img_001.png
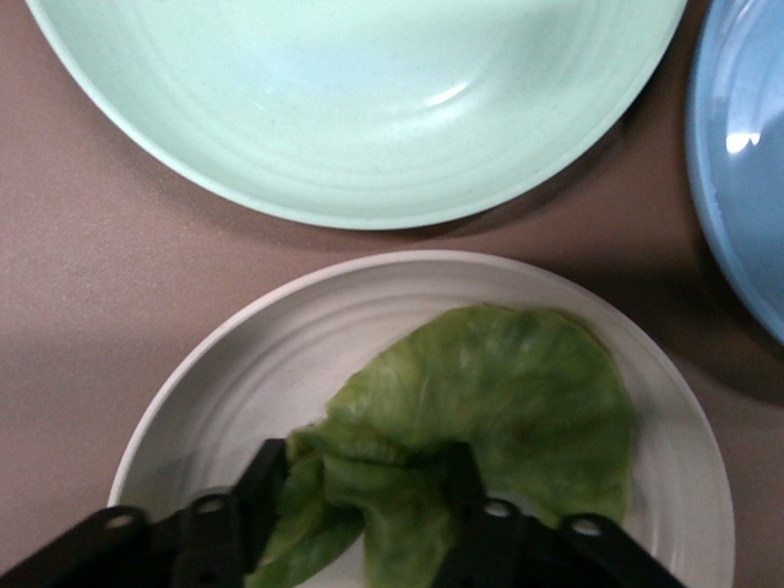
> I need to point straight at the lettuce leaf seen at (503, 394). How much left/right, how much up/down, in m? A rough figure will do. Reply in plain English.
Jog 0.04 metres right and 0.03 metres up.
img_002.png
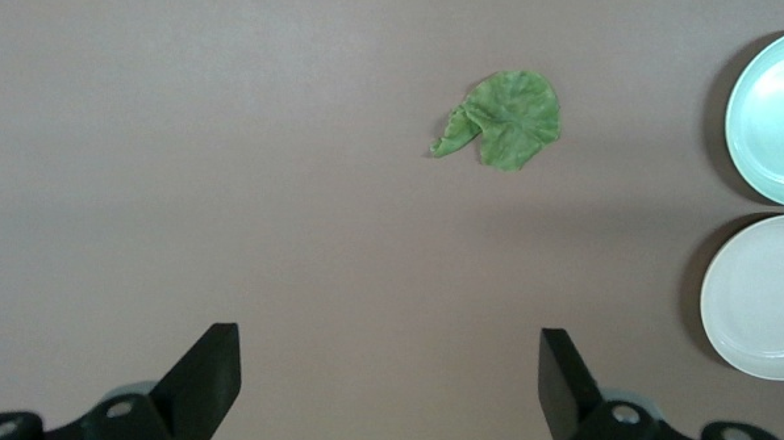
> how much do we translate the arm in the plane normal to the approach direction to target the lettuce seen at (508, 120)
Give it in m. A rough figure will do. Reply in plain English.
0.11 metres right and 0.07 metres up to line up with the lettuce seen at (508, 120).
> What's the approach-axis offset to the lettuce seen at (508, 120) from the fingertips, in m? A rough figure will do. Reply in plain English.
Still 0.42 metres.
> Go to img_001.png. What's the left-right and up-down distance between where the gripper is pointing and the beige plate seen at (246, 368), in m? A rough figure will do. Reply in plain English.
Go 0.04 metres left and 0.04 metres up.
